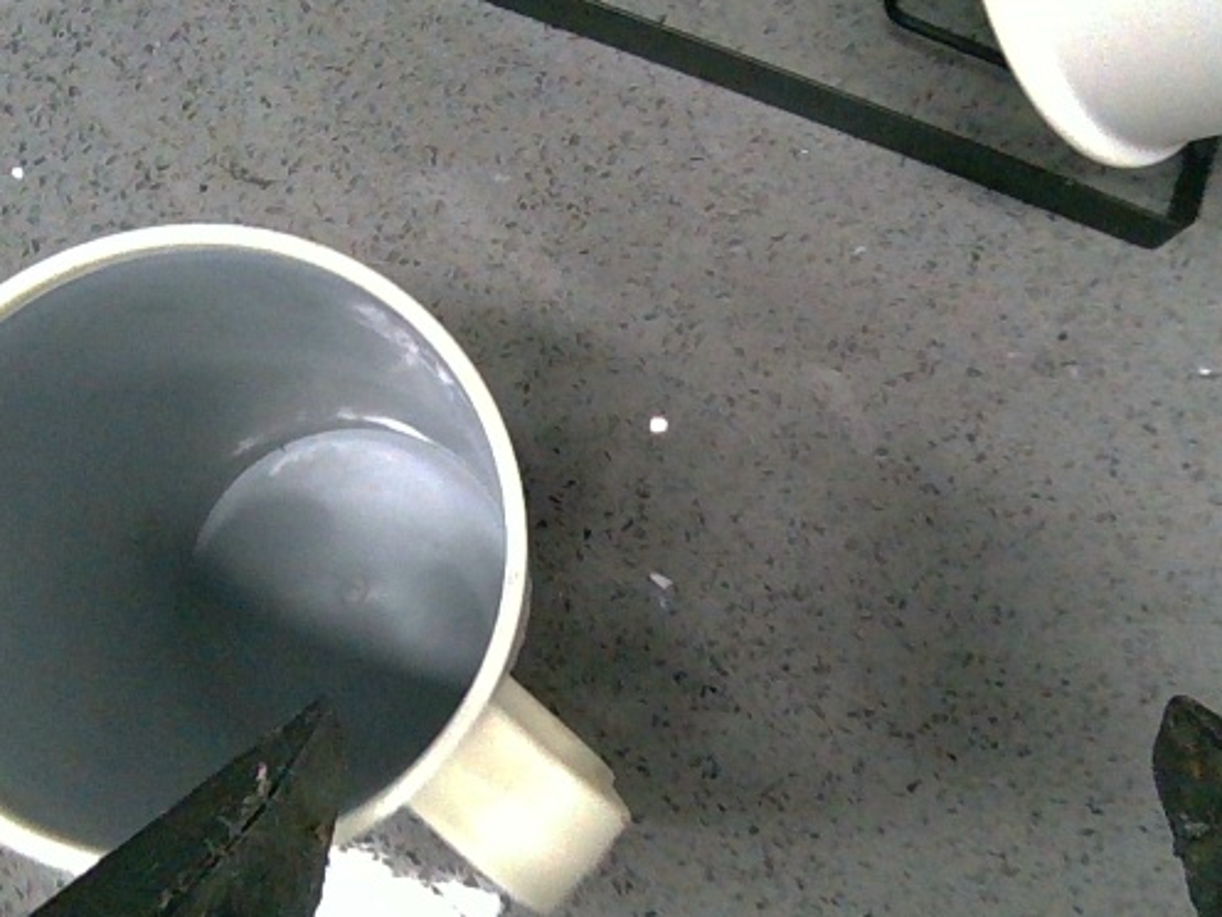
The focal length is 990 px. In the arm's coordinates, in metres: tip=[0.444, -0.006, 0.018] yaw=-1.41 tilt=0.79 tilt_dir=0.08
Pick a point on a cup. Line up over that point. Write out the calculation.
Cup: at (193, 484)
Where the gripper would land: (643, 743)
Error right in the image ≈ -0.093 m
Error up in the image ≈ 0.049 m
Image right, in the arm's axes = (cos(yaw), sin(yaw)) = (cos(-1.41), sin(-1.41)) = (0.160, -0.987)
Image up, in the arm's axes = (-sin(yaw), cos(yaw)) = (0.987, 0.160)
Move = error right * image right + error up * image up = -0.093 * (0.160, -0.987) + 0.049 * (0.987, 0.160) = (0.033, 0.100) m
Goal = tip + move = (0.444, -0.006) + (0.033, 0.100) = (0.477, 0.094) m
Length of the move = sqrt(0.033^2 + 0.100^2) = 0.105 m
Lined up before moving (within 0.02 m)? 0.105 >= 0.02, so no
